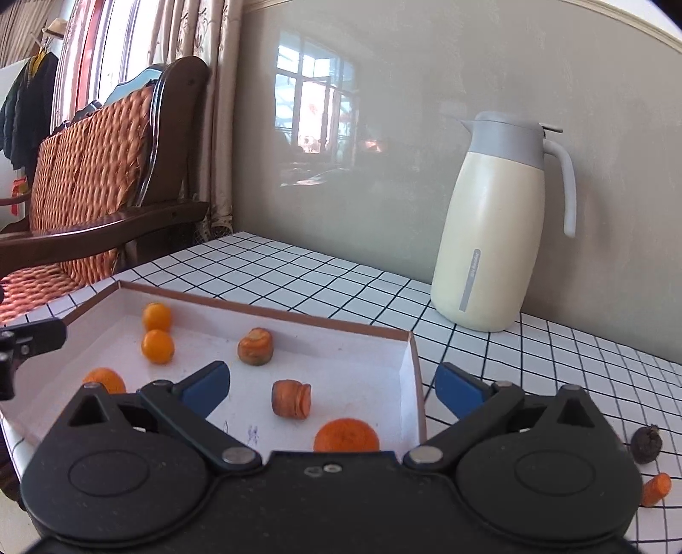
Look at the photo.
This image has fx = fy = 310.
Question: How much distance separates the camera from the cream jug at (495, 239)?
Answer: It's about 33.7 centimeters away.

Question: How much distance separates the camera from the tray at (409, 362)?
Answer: It's about 26.3 centimeters away.

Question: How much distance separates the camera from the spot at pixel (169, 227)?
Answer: It's about 60.8 centimeters away.

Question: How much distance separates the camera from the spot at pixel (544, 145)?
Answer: It's about 29.1 centimeters away.

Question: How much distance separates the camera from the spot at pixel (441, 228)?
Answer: It's about 50.8 centimeters away.

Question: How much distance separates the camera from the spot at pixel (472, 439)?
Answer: It's about 6.1 centimeters away.

